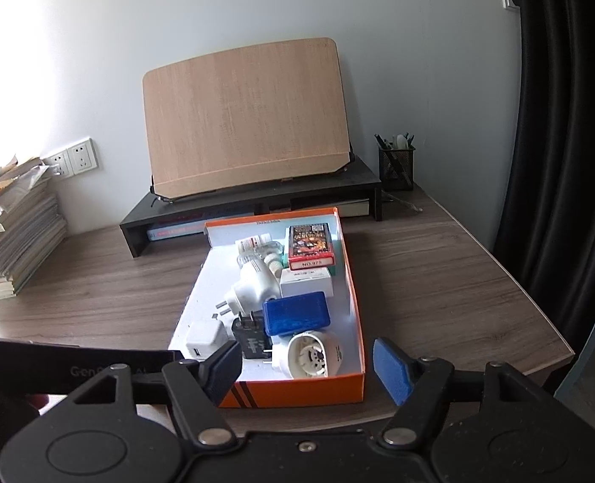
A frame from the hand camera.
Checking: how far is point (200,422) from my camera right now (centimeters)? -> approximately 5.8 cm
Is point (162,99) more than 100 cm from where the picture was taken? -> nope
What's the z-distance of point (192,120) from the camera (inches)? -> approximately 21.6 in
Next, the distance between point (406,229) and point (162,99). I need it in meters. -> approximately 0.520 m
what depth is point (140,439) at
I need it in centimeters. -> approximately 4.8 cm
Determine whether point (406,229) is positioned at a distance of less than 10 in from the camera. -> nope
